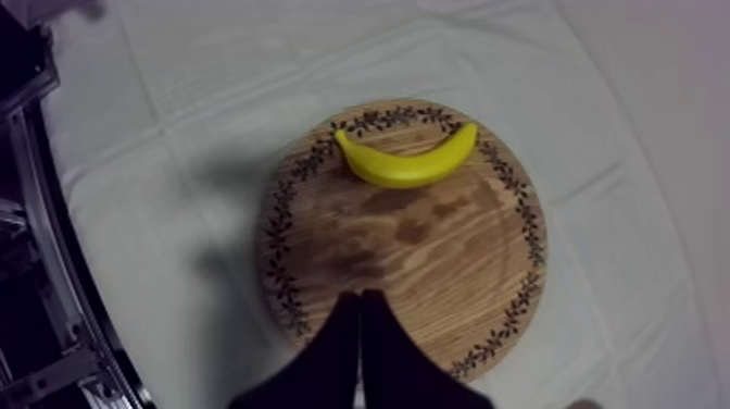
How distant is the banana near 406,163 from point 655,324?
~428 millimeters.
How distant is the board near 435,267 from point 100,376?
~374 millimeters.
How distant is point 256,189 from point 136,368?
~225 millimeters.
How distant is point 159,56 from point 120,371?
~342 millimeters.
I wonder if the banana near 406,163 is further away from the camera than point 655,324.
No.
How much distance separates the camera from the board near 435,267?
~431 millimeters.
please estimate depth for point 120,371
~348 millimeters.
